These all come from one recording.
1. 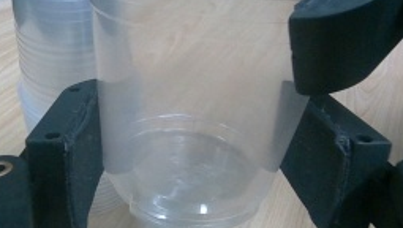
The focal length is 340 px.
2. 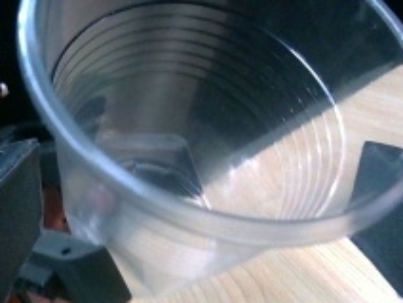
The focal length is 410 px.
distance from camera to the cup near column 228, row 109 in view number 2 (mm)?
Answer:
130
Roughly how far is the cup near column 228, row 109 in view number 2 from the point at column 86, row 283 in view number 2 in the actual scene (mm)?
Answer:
67
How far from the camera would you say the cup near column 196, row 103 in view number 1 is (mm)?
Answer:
82
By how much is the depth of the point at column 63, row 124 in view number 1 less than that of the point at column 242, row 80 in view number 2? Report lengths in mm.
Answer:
48
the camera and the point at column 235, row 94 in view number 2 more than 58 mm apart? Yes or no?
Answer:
yes
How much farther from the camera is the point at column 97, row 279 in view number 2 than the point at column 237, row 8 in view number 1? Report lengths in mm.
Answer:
49
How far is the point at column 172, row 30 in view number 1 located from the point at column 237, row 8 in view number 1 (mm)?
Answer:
14
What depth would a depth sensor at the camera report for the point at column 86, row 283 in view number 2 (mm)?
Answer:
117
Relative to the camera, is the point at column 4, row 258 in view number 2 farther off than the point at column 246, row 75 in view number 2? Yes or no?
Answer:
no
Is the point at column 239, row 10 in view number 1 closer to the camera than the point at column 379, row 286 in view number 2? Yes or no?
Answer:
yes
